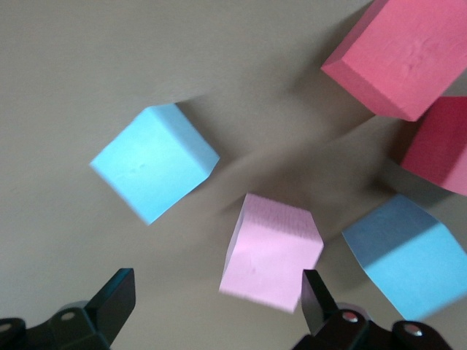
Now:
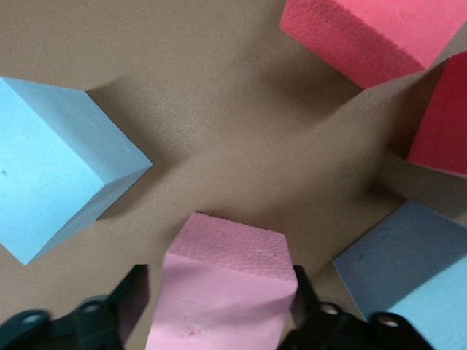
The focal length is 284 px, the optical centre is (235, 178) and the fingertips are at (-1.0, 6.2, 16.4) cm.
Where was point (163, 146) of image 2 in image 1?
[229, 145]
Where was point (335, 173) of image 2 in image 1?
[349, 171]
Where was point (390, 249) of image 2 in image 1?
[382, 226]
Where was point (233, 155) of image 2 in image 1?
[277, 155]
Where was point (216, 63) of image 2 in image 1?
[270, 90]
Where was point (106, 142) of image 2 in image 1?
[197, 145]
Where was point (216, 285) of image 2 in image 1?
[271, 243]
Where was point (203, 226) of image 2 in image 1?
[257, 203]
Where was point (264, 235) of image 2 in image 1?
[297, 212]
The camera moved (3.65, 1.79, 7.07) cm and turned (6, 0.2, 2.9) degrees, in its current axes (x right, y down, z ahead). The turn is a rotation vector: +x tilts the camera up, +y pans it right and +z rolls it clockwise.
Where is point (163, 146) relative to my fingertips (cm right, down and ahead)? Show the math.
In image 1: (229, 145)
Lens distortion: small
With the camera's turn undone = (229, 145) rotated by (-6, -0.2, -2.9) degrees = (227, 175)
Parallax in x = 227 - 163 = 64 px
Pixels from centre = 227 - 235 = -8 px
Depth = (focal length * move right - pixels from centre * move ahead) / parallax = (284 * 3.65 - (-8) * 7.07) / 64 = (1036.6 - (-56.56)) / 64 = 1093.16 / 64 = 17.1 cm
Right of the camera = (x - centre x) * depth / focal length = (163 - 235) * 17.1 / 284 = -4.3 cm
Down from the camera = (y - centre y) * depth / focal length = (146 - 178) * 17.1 / 284 = -1.9 cm
Offset = (right, down, depth) - fingertips = (-4.3, -1.9, 17.1) - (-1.0, 6.2, 16.4) = (-3.3, -8.1, 0.7) cm
Would closing now pinch that exact spot? no
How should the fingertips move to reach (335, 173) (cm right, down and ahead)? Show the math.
In image 1: (349, 171)
Lens distortion: small
With the camera's turn undone = (349, 171) rotated by (-6, -0.2, -2.9) degrees = (348, 195)
Parallax in y = 195 - 173 = 22 px
Pixels from centre = 195 - 178 = 17 px
Depth = (focal length * move down - pixels from centre * move ahead) / parallax = (284 * 1.79 - 17 * 7.07) / 22 = (508.36 - 120.19) / 22 = 388.17 / 22 = 17.6 cm
Right of the camera = (x - centre x) * depth / focal length = (335 - 235) * 17.6 / 284 = 6.2 cm
Down from the camera = (y - centre y) * depth / focal length = (173 - 178) * 17.6 / 284 = -0.3 cm
Offset = (right, down, depth) - fingertips = (6.2, -0.3, 17.6) - (-1.0, 6.2, 16.4) = (7.2, -6.5, 1.2) cm
Would closing now pinch that exact spot? no
